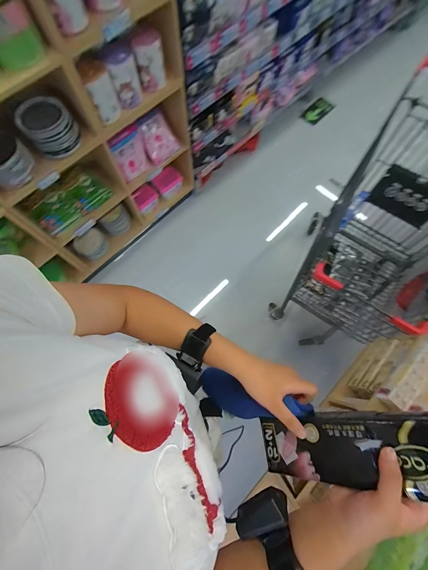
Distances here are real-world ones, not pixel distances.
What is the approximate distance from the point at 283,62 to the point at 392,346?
66.81 inches

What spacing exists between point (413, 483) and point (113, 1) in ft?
4.151

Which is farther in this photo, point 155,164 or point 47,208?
point 155,164

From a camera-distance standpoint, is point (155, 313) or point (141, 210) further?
point (141, 210)

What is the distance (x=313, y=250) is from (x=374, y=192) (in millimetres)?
323

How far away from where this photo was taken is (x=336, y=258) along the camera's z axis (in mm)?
1018

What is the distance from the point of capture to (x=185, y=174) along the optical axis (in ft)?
4.997

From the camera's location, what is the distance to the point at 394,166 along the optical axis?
926 mm

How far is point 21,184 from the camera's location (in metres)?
0.839

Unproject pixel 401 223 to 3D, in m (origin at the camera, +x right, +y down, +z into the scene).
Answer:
(0.773, -0.255, 1.037)

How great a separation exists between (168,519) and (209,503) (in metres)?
0.046

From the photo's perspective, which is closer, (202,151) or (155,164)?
(155,164)

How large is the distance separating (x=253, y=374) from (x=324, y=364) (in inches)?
49.67

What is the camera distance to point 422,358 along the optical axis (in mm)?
905

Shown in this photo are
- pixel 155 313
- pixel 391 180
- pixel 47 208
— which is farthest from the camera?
pixel 47 208

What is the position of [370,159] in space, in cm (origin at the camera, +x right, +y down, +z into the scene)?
(60.0, -48.3, 96.7)

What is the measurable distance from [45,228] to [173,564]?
49.96 inches

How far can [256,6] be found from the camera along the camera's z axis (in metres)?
1.067

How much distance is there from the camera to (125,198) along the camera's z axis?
4.198ft

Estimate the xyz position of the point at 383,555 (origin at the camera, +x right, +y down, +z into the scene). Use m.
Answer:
(0.348, 0.557, 0.518)

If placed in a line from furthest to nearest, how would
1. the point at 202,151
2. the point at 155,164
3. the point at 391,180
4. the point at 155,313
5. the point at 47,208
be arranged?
the point at 202,151, the point at 155,164, the point at 47,208, the point at 391,180, the point at 155,313

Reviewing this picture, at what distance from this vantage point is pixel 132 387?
8.17 inches

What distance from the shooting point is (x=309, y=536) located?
28.6cm
